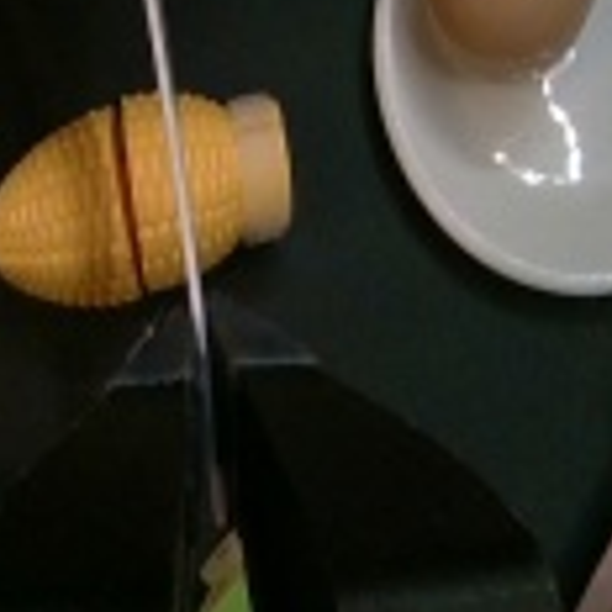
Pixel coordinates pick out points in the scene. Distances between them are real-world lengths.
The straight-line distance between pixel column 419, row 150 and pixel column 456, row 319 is 35 millimeters.
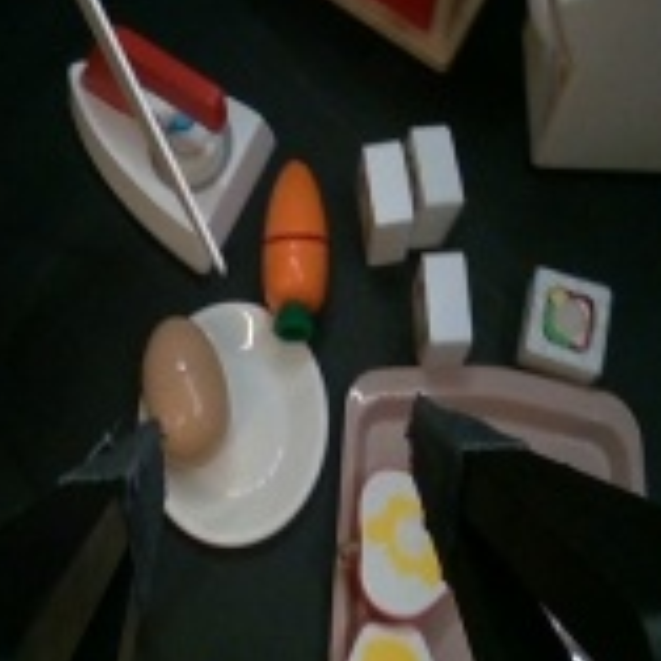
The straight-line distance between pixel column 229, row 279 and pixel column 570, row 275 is 190 millimeters.
